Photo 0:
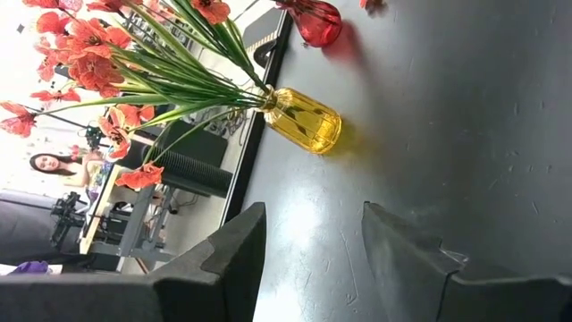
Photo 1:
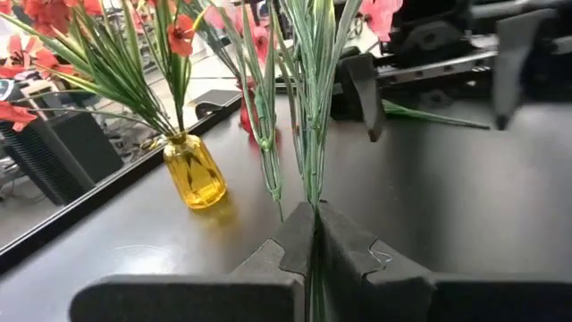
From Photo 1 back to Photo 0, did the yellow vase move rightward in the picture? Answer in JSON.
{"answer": "yes"}
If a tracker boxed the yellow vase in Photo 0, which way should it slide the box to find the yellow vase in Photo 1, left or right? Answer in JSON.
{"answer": "left"}
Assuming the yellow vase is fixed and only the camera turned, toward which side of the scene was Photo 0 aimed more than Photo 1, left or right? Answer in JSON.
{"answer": "left"}
